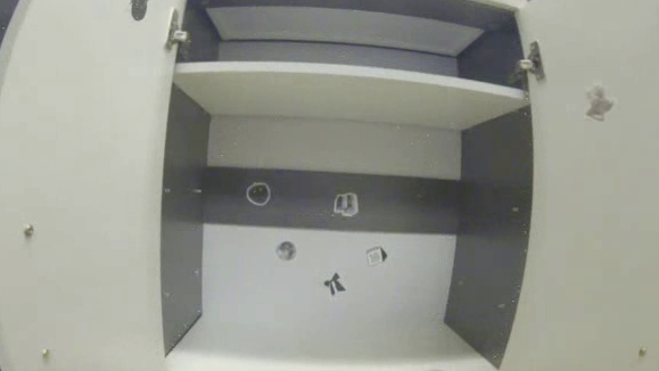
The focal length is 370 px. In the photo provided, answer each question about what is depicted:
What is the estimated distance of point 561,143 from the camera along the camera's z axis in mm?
382

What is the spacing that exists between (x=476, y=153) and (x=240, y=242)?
1.614 ft

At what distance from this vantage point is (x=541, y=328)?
0.370 meters

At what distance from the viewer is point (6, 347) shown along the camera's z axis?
0.431ft

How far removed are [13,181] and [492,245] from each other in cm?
62.2

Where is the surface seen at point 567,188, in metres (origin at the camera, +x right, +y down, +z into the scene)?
(0.286, -0.002, 0.368)

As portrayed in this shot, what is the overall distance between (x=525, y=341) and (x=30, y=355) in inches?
20.92

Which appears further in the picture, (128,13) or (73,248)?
(128,13)

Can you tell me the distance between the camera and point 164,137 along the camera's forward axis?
394 mm

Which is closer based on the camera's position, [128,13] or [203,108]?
[128,13]

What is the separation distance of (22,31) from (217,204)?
563mm

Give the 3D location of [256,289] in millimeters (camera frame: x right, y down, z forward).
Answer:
(-141, 234, 681)

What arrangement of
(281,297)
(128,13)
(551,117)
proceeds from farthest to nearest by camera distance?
(281,297) → (551,117) → (128,13)

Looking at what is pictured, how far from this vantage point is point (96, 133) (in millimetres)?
253

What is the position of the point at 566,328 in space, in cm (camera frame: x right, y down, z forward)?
(28.0, 17.4, 32.3)

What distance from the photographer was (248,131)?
68.8 cm

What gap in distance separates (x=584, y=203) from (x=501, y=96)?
0.678ft

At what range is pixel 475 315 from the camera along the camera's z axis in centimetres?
57.3

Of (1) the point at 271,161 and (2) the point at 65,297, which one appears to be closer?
(2) the point at 65,297

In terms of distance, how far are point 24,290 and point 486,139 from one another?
26.41 inches

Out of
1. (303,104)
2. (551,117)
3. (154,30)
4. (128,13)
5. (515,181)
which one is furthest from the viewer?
(303,104)

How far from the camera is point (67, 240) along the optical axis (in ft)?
0.711

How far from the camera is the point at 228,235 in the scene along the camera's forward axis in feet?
2.229
